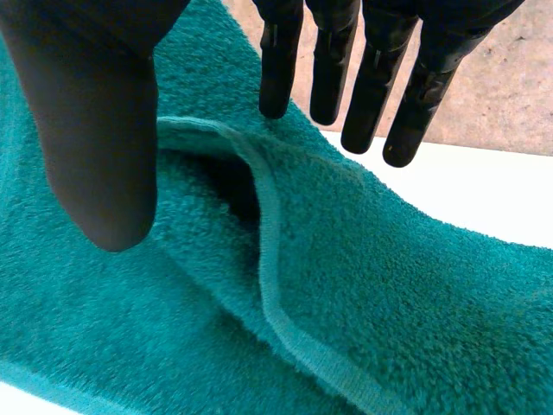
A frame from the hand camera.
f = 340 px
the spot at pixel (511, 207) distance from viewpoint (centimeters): 31.4
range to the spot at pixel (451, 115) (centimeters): 58.7
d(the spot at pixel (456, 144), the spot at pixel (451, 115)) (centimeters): 5.2
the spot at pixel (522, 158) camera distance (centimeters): 50.5
